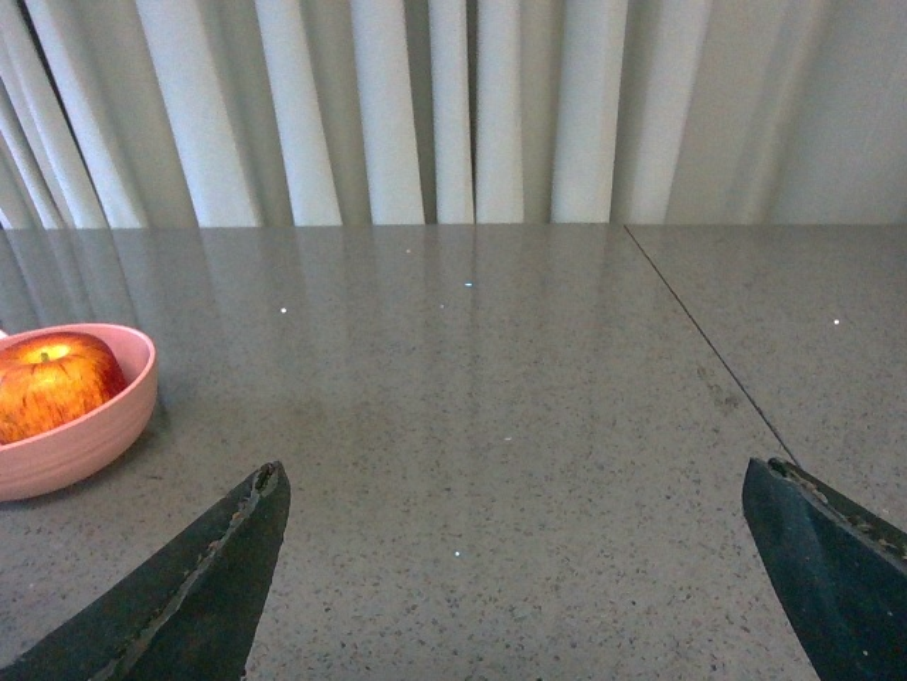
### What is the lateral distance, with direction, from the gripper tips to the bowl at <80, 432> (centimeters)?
21 to the left

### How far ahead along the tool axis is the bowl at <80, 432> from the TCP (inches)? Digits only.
6

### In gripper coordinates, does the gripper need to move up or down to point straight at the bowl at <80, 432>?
down

